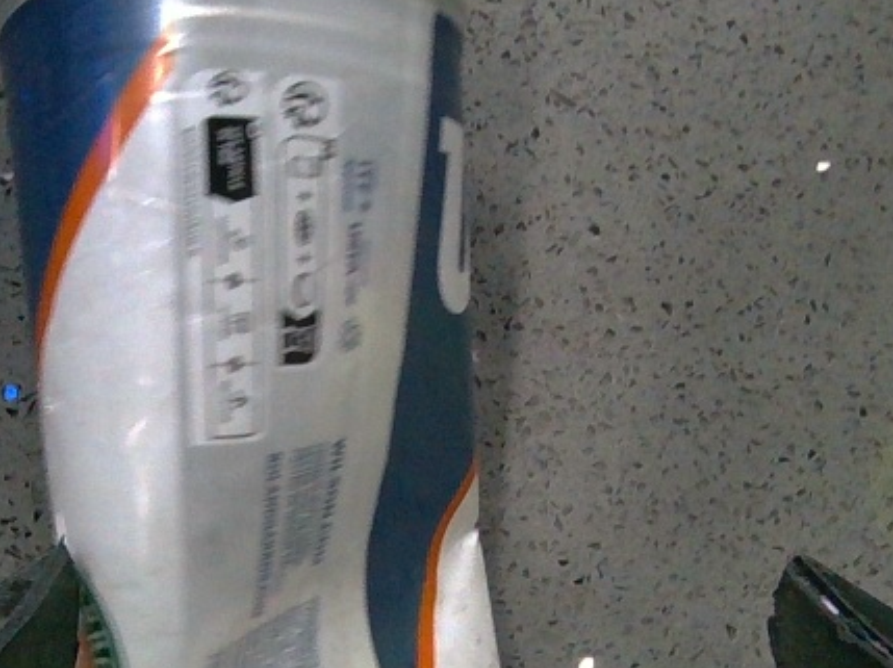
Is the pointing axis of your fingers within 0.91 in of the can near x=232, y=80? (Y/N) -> N.
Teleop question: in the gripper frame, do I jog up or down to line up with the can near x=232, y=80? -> It's up in the gripper's frame.
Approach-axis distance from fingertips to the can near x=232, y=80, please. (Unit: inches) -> Around 0.9 in to go.
